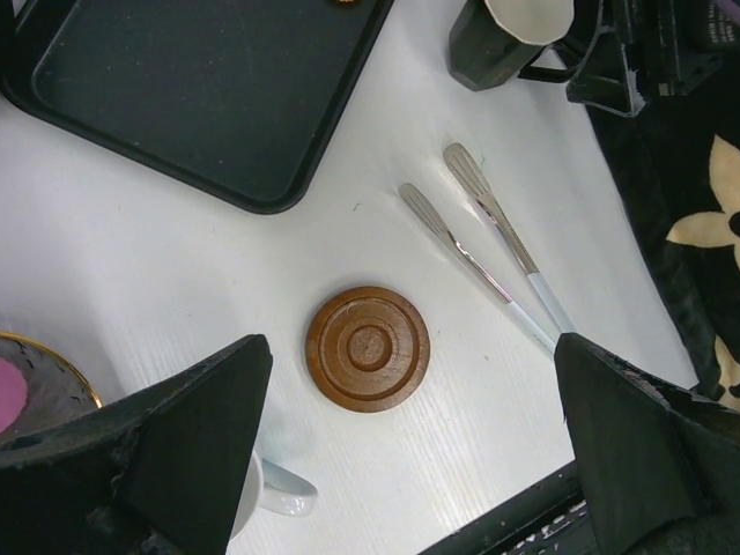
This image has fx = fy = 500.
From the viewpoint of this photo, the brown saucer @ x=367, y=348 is forty-four centimetres away.
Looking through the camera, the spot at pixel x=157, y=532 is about nine centimetres away.
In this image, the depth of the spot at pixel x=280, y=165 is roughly forty-four centimetres.
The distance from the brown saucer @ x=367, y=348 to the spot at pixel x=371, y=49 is twenty-seven centimetres.
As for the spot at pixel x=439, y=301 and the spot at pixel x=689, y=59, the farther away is the spot at pixel x=439, y=301.
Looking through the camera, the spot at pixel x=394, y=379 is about forty-four centimetres away.
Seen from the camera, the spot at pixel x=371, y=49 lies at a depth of forty-six centimetres.
